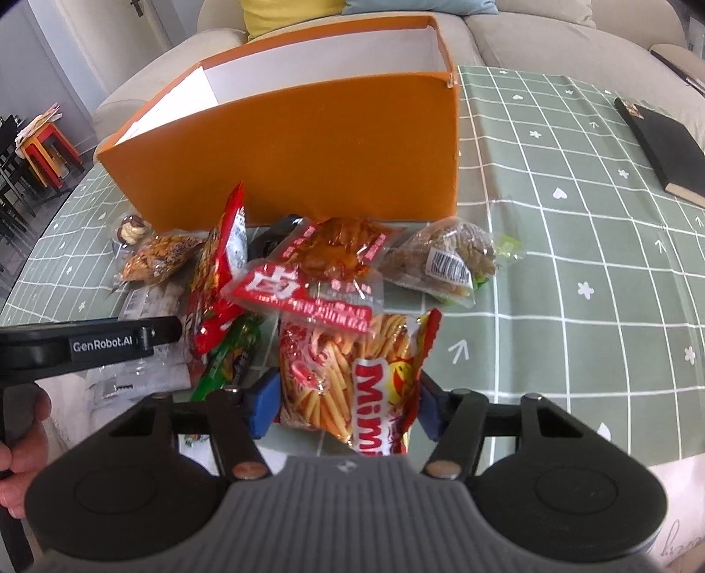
From the look of it, the surface at (504, 141) is 0.277 m from the camera.
Along the camera's viewing axis, the surface at (280, 312) is 0.145 m out.
The segment joining the surface at (571, 244) and the surface at (301, 104) has a length of 0.210 m.
In this image, the depth of the surface at (142, 200) is roughly 0.257 m.
Relative to the camera, the surface at (496, 35) is deeper than the surface at (571, 244) by 0.265 m.
From the surface at (496, 35) to the surface at (616, 198) it is 0.520 m.
